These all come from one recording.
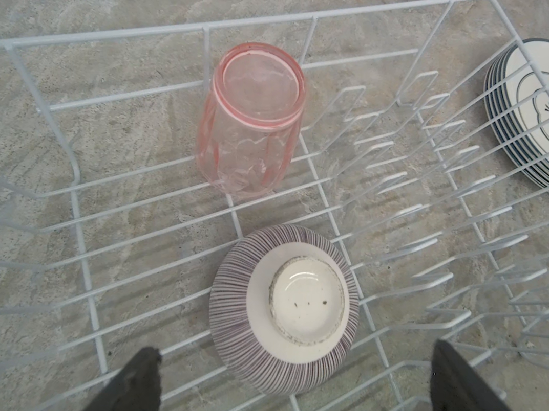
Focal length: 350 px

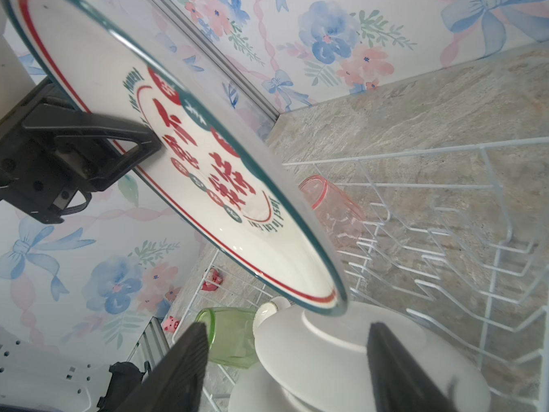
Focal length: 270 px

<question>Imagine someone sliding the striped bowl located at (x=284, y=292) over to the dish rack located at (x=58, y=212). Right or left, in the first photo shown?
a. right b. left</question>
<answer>b. left</answer>
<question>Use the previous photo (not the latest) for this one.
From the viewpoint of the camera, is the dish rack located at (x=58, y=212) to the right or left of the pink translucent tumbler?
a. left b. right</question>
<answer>a. left</answer>
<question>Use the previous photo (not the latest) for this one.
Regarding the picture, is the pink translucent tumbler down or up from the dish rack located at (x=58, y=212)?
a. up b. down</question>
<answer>a. up</answer>
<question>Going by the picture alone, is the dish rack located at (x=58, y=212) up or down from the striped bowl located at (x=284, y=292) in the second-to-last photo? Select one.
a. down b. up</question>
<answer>b. up</answer>
